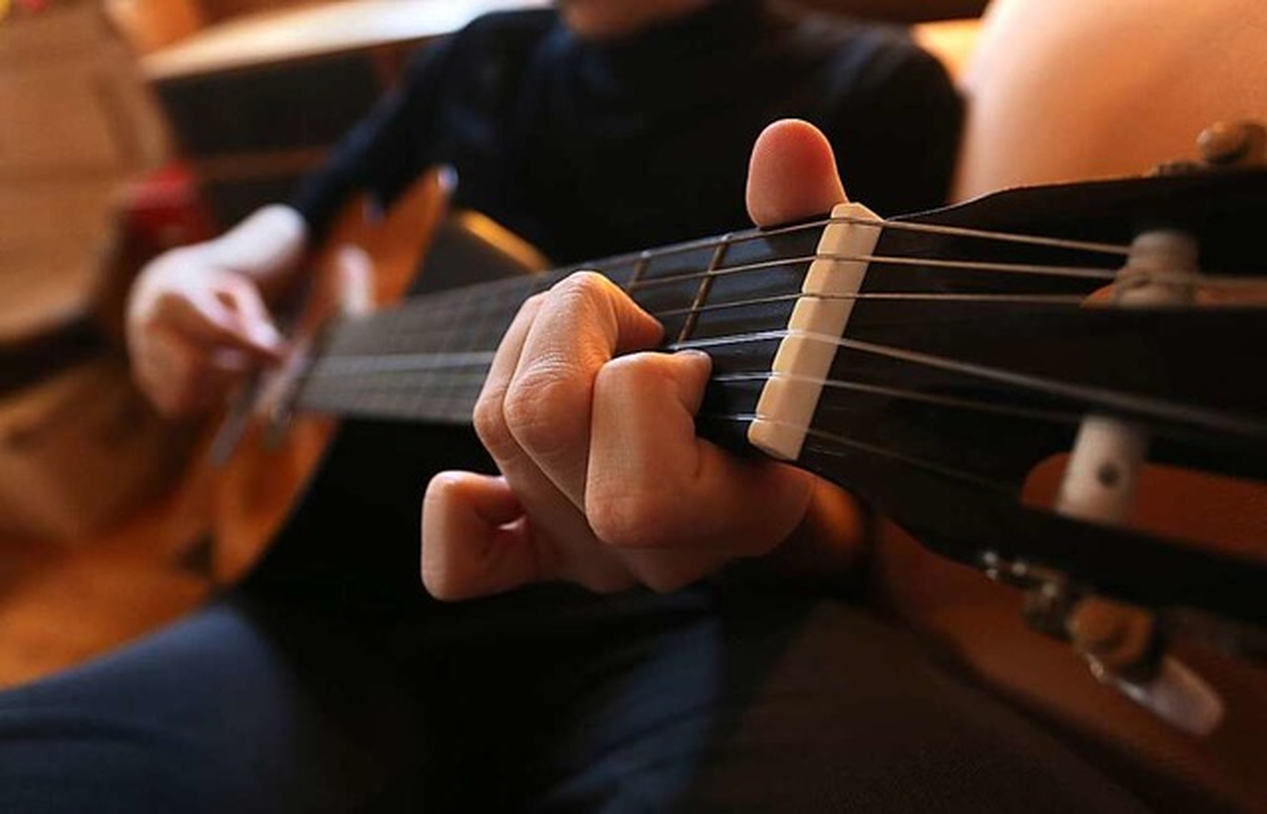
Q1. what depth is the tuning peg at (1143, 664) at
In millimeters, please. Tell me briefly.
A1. Estimated at 234 mm.

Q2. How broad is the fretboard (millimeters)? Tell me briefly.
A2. About 60 mm across.

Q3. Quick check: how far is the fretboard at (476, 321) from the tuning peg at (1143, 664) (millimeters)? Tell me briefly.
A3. Around 299 mm.

